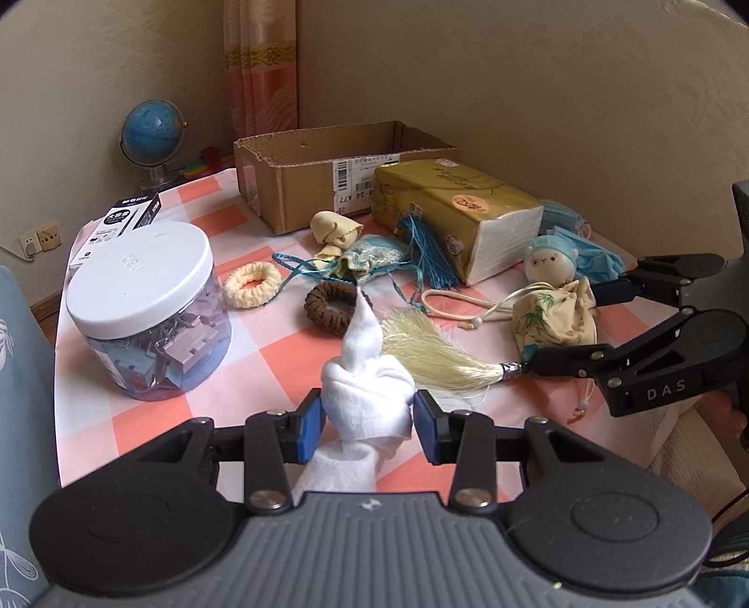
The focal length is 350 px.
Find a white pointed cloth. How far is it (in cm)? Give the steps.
Location: (368, 389)
Endpoints: (321, 393), (410, 415)
Apparent size = √((410 - 321)² + (415 - 393)²) = 92 px
Physical size ≈ 3.7 cm
Distance = focal length · physical size / apparent size = 350 · 3.7 / 92 = 14.1 cm
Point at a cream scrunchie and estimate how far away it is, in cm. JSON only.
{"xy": [258, 271], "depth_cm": 26.6}
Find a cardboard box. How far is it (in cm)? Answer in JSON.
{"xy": [292, 176], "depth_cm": 28.0}
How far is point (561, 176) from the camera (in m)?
0.397
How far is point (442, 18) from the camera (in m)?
0.404
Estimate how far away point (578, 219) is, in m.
0.309
